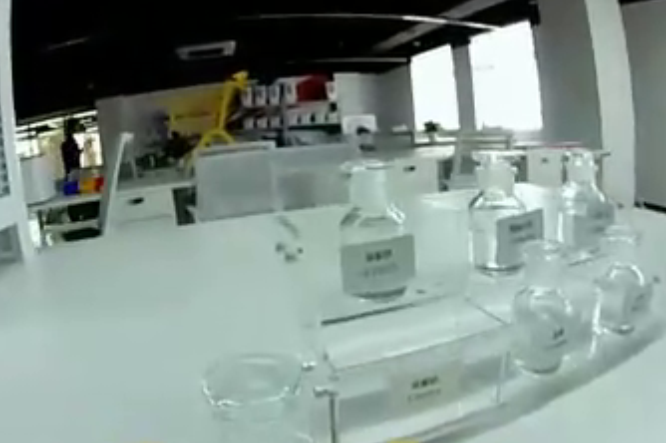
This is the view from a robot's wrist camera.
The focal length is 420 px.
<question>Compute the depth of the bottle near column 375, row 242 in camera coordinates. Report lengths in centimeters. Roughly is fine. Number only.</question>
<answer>25</answer>
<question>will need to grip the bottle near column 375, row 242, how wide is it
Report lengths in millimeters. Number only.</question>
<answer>43</answer>
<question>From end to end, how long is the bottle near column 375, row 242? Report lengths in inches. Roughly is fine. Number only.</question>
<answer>3</answer>
